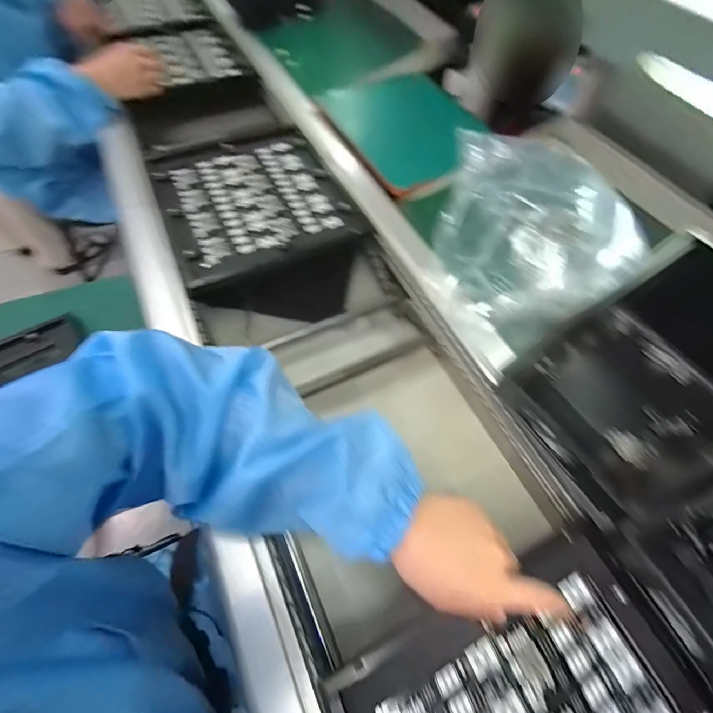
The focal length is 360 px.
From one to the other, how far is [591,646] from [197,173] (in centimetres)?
79.6

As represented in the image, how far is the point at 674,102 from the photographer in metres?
0.619

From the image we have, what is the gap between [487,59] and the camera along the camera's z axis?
746 mm

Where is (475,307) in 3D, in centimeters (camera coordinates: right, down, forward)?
(14.7, -6.0, 44.0)

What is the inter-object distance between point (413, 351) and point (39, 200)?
3.295 feet

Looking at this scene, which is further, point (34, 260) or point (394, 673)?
point (34, 260)

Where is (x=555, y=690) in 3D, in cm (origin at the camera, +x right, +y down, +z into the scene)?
(16.0, 26.7, 28.6)

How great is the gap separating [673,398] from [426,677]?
1.223ft

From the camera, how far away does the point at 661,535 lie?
0.317 meters

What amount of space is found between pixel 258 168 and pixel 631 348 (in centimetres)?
62.8

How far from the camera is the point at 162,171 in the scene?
1.991ft

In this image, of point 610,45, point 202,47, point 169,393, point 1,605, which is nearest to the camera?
point 1,605

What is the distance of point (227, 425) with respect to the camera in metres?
0.266

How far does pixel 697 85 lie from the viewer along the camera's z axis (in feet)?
1.112

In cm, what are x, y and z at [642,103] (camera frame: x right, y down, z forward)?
(51.1, -45.2, 63.5)

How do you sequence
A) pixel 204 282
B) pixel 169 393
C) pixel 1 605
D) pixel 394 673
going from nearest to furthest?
pixel 1 605
pixel 169 393
pixel 394 673
pixel 204 282

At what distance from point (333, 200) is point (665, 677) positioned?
26.44 inches

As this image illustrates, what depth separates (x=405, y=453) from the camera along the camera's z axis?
0.273 meters

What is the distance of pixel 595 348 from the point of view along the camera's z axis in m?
0.434

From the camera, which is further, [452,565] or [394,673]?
[394,673]

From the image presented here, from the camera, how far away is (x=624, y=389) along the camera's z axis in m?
0.408

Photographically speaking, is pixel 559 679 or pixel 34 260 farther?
pixel 34 260

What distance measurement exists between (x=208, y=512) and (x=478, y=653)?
0.818 feet
